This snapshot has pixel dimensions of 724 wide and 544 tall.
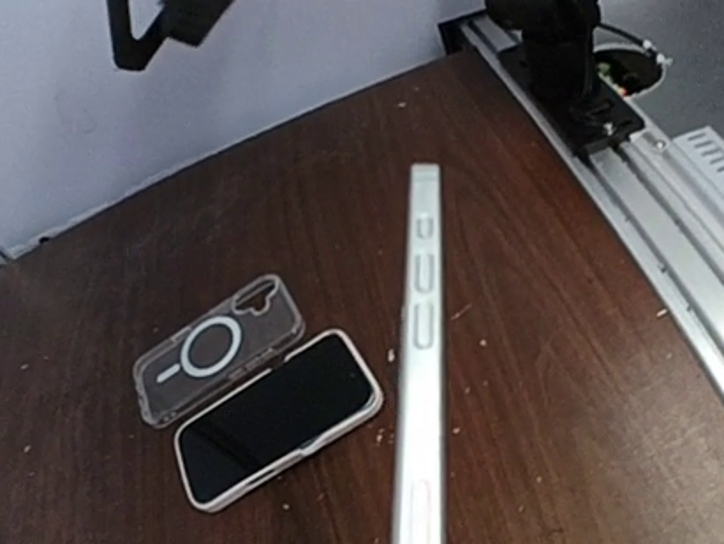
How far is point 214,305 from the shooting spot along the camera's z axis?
50.7cm

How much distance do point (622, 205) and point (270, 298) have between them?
286mm

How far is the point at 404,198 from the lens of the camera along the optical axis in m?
0.507

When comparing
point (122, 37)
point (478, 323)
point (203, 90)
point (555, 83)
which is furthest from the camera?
point (203, 90)

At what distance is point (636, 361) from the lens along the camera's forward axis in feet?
1.093

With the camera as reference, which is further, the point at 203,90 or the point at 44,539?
the point at 203,90

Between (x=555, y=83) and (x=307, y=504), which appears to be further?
(x=555, y=83)

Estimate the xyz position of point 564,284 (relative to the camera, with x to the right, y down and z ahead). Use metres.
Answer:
(0.139, 0.008, 0.391)

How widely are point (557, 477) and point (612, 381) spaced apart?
0.229 ft

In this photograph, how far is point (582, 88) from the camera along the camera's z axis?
0.487 m

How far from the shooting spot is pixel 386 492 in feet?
1.117

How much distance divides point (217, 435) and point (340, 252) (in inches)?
7.11

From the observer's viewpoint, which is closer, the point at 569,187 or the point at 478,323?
the point at 478,323

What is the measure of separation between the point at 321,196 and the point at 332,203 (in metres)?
0.018

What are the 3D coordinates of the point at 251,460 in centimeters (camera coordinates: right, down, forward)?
(-7.5, 12.5, 37.8)

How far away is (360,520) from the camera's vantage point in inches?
13.17

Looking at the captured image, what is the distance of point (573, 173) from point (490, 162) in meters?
0.075

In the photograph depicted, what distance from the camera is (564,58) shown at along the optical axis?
1.537 ft

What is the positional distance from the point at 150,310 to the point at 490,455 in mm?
351

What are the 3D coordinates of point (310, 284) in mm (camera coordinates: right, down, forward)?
(-41, 10, 479)

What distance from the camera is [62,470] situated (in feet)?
1.468

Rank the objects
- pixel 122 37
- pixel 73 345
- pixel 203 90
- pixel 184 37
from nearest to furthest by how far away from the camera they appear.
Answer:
pixel 184 37 < pixel 122 37 < pixel 73 345 < pixel 203 90

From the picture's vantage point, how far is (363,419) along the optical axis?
37.4 centimetres
